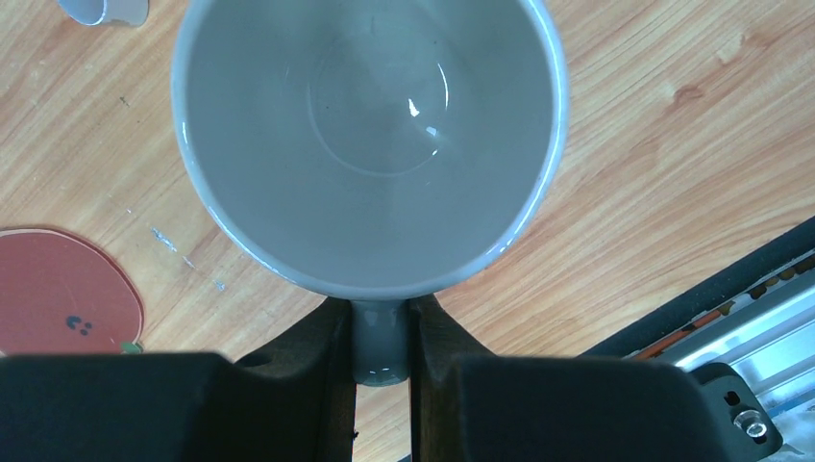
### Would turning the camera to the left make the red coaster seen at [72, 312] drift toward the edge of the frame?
no

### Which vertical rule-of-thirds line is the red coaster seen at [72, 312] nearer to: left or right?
left

